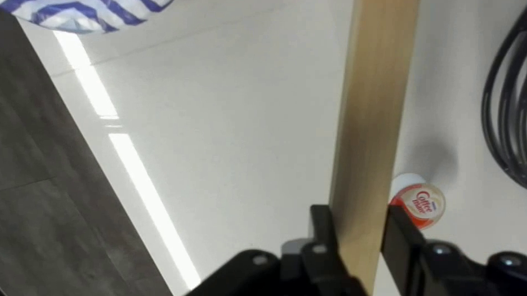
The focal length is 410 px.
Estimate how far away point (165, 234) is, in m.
0.311
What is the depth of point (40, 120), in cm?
115.7
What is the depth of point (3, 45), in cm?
105.7
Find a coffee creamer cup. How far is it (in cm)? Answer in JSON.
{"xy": [422, 205], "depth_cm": 25.8}
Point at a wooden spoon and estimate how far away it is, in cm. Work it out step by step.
Pixel: (376, 95)
Edge pixels: (337, 137), (396, 145)
Apparent span = √((396 − 337)² + (145 − 137)²) = 60 px
Actual span ≈ 2.3 cm
Depth = focal length × actual span / apparent span = 410 × 2.3 / 60 = 15.7 cm
